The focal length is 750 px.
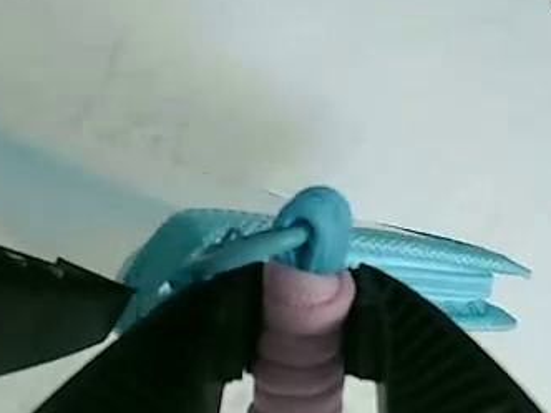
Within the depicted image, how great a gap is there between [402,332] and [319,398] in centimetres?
2.4

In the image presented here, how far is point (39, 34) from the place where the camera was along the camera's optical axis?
0.39 m

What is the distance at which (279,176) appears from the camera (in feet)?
1.31

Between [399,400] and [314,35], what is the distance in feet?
1.20

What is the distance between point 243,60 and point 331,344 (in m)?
0.31

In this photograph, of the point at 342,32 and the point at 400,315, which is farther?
the point at 342,32

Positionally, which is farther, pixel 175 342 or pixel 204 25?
pixel 204 25

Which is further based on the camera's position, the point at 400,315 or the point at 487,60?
the point at 487,60

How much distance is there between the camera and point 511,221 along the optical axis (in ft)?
1.42

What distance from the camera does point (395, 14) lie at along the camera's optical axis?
0.47m

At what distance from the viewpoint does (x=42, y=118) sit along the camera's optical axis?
36.9 centimetres

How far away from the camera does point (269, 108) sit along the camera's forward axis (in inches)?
16.26

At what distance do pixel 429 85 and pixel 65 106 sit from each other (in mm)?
214

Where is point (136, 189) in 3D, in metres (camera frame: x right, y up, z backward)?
(-0.067, 0.008, -0.369)

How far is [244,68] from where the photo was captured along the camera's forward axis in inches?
16.45

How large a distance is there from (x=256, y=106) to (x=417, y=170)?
0.326 feet

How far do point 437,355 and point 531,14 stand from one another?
0.45 metres

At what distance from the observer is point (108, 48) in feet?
1.30

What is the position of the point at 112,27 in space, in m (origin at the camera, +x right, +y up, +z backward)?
(-0.087, 0.095, -0.401)

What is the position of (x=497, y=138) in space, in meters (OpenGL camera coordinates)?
(0.135, 0.042, -0.453)

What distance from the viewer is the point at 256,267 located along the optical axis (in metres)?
0.13
